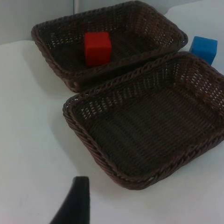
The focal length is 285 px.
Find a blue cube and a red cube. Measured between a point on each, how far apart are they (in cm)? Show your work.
Blue cube: pixel (203, 47), depth ≈ 59.8 cm
Red cube: pixel (97, 47), depth ≈ 56.7 cm
Difference in the image plane ≈ 22.2 cm
Depth difference = 59.8 - 56.7 = 3.1 cm
Total distance = √(difference in the image plane² + depth difference²) = √(22.2² + 3.1²) = 22.4 cm
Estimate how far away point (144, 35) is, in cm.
67.0
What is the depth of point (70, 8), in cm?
68.4
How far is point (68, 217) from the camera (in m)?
0.08
